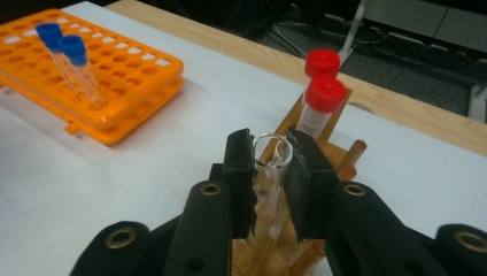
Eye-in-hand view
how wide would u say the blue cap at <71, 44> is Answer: Approximately 0.015 m
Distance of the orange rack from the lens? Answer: Approximately 0.273 m
